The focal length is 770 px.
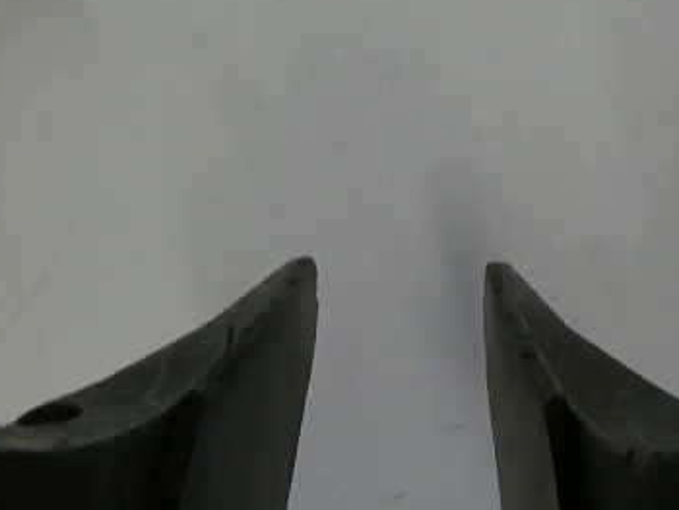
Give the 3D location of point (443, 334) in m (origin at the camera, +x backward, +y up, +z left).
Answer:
(-0.258, -0.026, -0.035)

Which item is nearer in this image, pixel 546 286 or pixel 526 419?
pixel 526 419

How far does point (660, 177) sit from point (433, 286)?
0.082m

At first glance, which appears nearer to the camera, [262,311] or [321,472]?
[262,311]

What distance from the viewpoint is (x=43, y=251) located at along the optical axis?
242 millimetres

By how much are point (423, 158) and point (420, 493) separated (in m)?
0.130

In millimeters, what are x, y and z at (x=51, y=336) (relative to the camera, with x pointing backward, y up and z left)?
(-255, -25, 90)

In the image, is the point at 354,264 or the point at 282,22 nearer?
the point at 282,22

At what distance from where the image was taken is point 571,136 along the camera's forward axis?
0.229 meters

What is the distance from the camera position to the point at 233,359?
0.097m

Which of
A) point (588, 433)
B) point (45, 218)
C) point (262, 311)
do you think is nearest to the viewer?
point (588, 433)

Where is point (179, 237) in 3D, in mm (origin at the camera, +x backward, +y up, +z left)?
(-241, 6, 48)

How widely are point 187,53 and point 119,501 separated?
17.3 centimetres

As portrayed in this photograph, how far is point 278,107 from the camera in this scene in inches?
8.79

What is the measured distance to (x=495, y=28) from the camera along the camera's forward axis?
214 millimetres

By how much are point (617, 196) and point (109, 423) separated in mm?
200

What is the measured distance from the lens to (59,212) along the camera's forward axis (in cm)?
23.7

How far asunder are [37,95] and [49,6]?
26mm

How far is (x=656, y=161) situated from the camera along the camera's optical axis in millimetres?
233

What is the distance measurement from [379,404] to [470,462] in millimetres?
43

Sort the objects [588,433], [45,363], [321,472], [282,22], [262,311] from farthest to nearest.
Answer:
[321,472]
[45,363]
[282,22]
[262,311]
[588,433]

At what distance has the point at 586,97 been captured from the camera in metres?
0.223

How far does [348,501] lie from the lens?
0.945ft
